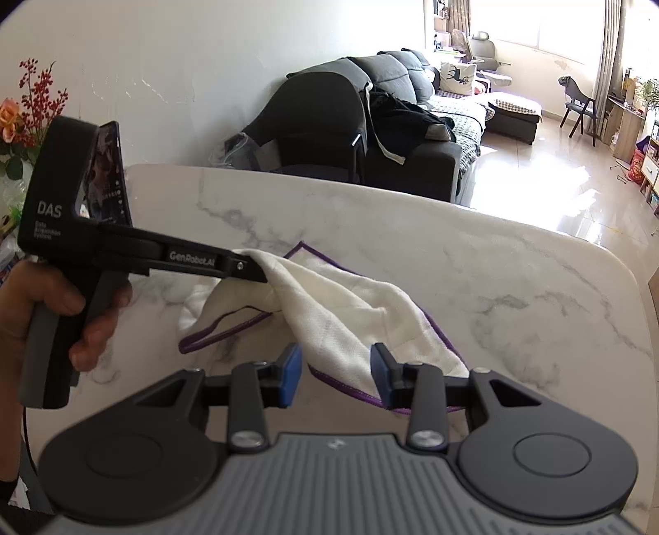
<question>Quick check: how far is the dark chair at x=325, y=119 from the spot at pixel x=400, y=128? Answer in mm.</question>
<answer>296 mm</answer>
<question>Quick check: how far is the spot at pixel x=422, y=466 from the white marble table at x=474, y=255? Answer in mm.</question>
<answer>335 mm</answer>
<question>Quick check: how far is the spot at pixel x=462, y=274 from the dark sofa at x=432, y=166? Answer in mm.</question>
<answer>860 mm</answer>
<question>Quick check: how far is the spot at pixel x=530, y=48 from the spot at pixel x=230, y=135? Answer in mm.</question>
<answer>4505 mm</answer>
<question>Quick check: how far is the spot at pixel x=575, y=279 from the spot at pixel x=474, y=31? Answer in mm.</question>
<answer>4786 mm</answer>
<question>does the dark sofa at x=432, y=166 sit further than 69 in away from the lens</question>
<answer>no</answer>
